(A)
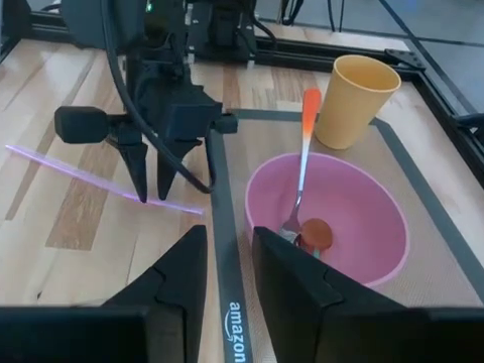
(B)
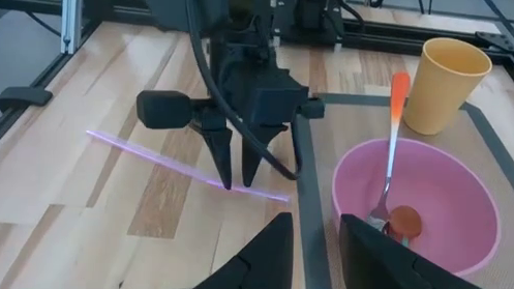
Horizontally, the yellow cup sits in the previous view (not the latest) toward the right.
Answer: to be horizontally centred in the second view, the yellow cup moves left.
